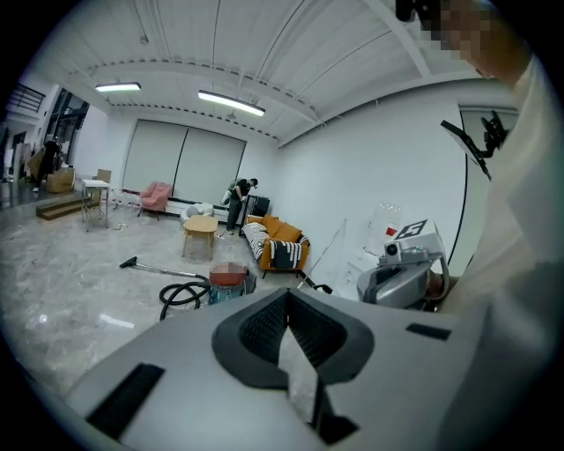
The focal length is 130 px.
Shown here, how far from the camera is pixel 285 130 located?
10.117 feet

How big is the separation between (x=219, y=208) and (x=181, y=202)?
44.59 inches

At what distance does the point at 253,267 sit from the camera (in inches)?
78.91

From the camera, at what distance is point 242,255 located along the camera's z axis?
89.34 inches

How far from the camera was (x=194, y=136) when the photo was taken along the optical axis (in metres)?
2.937

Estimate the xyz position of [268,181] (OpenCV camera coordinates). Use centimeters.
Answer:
(-49.7, -130.6, 394.0)

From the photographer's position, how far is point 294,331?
9.2 centimetres

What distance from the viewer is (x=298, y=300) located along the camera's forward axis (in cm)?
9.1

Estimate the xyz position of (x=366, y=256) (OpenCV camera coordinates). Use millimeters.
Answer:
(667, 264, 982)

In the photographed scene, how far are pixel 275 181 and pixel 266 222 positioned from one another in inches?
57.30

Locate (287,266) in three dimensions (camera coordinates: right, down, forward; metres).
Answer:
(0.042, 0.582, 1.805)

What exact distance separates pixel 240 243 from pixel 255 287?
1.785 meters

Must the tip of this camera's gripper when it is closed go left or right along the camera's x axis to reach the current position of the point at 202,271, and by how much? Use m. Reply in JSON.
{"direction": "left", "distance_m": 1.068}

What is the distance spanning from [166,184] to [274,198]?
10.013 feet

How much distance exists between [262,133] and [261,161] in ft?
2.905

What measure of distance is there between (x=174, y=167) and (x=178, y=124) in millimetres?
1248

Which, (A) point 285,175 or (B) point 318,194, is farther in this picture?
(A) point 285,175

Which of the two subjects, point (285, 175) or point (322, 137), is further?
point (285, 175)

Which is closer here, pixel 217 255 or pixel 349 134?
pixel 349 134

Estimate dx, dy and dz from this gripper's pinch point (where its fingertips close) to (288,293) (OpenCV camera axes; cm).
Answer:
(-0.5, 0.2, -1.0)

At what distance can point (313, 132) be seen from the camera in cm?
243.8

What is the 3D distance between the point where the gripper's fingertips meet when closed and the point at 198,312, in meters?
0.076

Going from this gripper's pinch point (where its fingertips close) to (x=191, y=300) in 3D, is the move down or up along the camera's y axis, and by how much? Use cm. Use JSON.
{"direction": "down", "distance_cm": 63.3}

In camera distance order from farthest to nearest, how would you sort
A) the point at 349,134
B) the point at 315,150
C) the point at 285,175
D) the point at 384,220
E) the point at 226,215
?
the point at 226,215 > the point at 285,175 > the point at 315,150 > the point at 349,134 > the point at 384,220

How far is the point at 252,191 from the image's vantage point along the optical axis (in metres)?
3.843

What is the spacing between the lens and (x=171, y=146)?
2.734 metres

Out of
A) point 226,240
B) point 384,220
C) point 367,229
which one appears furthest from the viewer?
point 226,240
